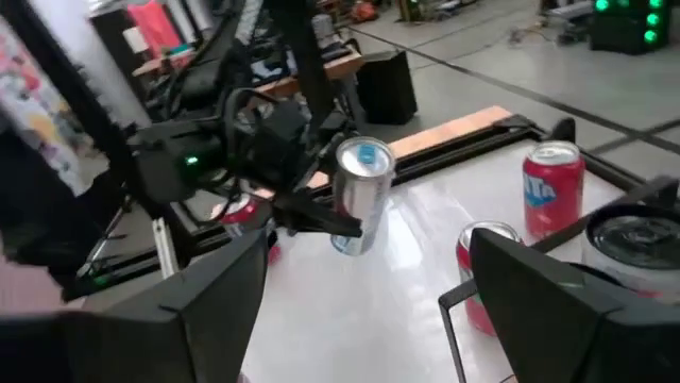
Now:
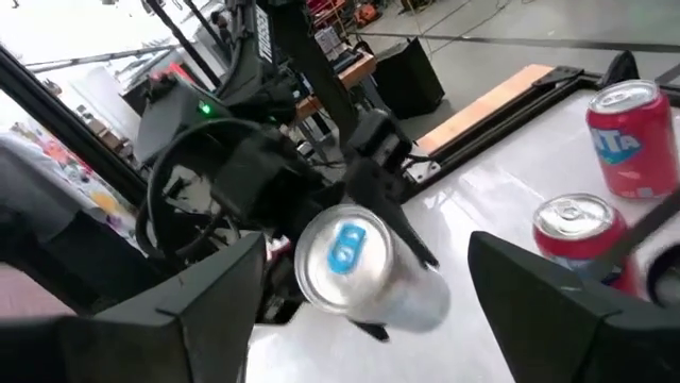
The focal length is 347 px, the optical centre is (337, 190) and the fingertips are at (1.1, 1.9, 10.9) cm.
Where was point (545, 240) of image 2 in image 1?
[463, 254]
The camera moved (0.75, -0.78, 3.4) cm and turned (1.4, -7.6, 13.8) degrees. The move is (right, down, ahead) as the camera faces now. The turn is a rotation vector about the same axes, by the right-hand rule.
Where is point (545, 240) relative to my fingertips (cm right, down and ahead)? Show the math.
Same point in image 1: (463, 254)
Lens distortion: small, but the shift is too small to rely on once the turn is undone
Depth by eye ≈ 28.4 cm
Right of the camera ≈ 17.2 cm
Down from the camera ≈ 4.1 cm
Offset = (right, down, depth) - fingertips = (17.2, 4.1, 28.4) - (1.1, 1.9, 10.9) = (16.1, 2.2, 17.5) cm
Between the fingers? no
